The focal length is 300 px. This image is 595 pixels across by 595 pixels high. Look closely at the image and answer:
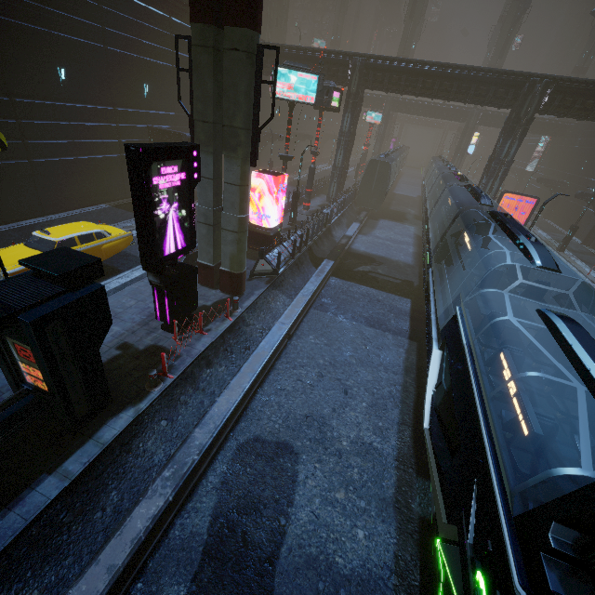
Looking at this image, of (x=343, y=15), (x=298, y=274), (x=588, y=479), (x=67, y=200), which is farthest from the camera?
(x=343, y=15)

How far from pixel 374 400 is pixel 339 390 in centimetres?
127

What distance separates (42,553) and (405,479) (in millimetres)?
8469

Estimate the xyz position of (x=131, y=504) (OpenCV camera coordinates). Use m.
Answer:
(-3.86, 4.82, 6.93)

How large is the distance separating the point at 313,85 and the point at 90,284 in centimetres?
1614

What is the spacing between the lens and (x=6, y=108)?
48.0 ft

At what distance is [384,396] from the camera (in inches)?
434

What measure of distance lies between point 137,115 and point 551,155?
58250mm

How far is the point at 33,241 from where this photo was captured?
1147 centimetres

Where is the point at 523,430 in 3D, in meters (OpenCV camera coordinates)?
(3.22, 1.90, 4.23)

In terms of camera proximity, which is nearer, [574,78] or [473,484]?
[473,484]

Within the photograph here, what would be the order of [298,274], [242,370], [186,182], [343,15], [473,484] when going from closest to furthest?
[473,484] → [186,182] → [242,370] → [298,274] → [343,15]

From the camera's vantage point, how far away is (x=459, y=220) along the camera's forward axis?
13.5m

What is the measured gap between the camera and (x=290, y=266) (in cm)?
1702

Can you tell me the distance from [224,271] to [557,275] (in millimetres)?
24167

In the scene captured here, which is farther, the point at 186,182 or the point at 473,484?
the point at 186,182

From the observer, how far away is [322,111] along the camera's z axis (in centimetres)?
2234

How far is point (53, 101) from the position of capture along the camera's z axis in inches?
647

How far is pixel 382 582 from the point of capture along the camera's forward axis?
255 inches

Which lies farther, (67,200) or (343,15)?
(343,15)

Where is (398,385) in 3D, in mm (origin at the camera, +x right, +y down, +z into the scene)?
(3936, 3428, 11609)

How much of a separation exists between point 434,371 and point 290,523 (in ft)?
18.0

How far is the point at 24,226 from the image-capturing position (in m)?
16.2
